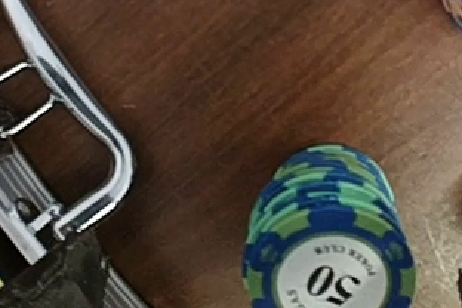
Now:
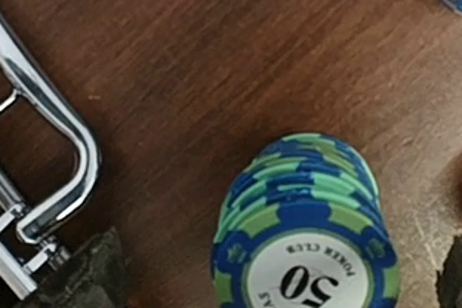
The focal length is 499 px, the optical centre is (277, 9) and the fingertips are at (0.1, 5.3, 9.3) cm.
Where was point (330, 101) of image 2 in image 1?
[353, 116]
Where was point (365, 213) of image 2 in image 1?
[386, 219]
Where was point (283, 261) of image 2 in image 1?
[311, 261]
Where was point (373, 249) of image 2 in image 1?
[393, 252]
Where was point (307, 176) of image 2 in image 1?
[333, 185]
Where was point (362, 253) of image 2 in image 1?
[382, 256]
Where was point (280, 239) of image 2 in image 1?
[309, 240]
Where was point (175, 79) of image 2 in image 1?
[208, 91]
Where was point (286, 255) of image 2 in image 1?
[314, 256]
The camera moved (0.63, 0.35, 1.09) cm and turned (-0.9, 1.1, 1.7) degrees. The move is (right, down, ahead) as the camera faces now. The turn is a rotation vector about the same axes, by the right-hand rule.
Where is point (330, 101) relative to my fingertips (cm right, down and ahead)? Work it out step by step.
In image 1: (353, 116)
Lens distortion: small
Without the rotation = (353, 116) rotated by (0.9, -1.1, -1.7) degrees = (346, 105)
Disparity in x = 346 - 330 = 16 px
Pixels from centre = 346 - 277 = 69 px
Depth = (focal length · move right - pixels from centre · move ahead) / disparity = (499 · 0.63 - 69 · 1.09) / 16 = (314.37 - 75.21) / 16 = 239.16 / 16 = 14.9 cm
Right of the camera = (x - centre x) · depth / focal length = (330 - 277) · 14.9 / 499 = 1.6 cm
Down from the camera = (y - centre y) · depth / focal length = (101 - 9) · 14.9 / 499 = 2.7 cm
From the fingertips = (right, down, depth) - fingertips = (1.6, 2.7, 14.9) - (0.1, 5.3, 9.3) = (1.5, -2.6, 5.6) cm
Between the fingers? no
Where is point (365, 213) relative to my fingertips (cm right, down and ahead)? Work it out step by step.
In image 1: (386, 219)
Lens distortion: too large to triangulate
Estimated depth ≈ 9.6 cm
Right of the camera ≈ 1.8 cm
Down from the camera ≈ 4.2 cm
From the fingertips = (right, down, depth) - fingertips = (1.8, 4.2, 9.6) - (0.1, 5.3, 9.3) = (1.7, -1.1, 0.3) cm
Between the fingers? maybe
